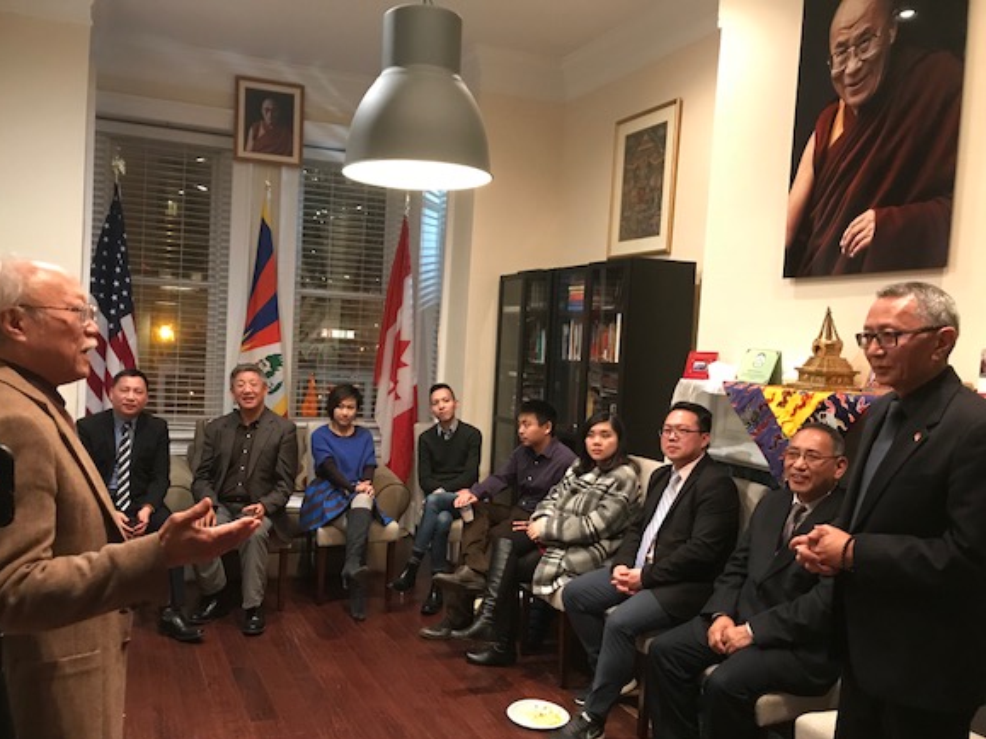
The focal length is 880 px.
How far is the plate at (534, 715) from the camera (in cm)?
351.3
